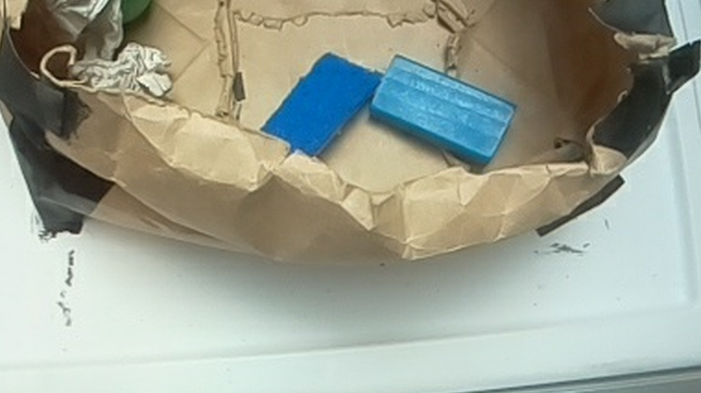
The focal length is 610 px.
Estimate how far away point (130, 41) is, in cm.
29.9
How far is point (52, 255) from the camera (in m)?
0.30
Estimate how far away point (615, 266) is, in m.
0.29
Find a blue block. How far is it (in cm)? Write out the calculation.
Pixel: (436, 107)
Endpoints: (382, 83), (503, 138)
Size in the image = sqrt((503 - 382)^2 + (138 - 83)^2) = 133 px
Real size ≈ 6.1 cm
Distance from the camera = focal length * real size / size in the image = 610 * 6.1 / 133 = 28.0 cm
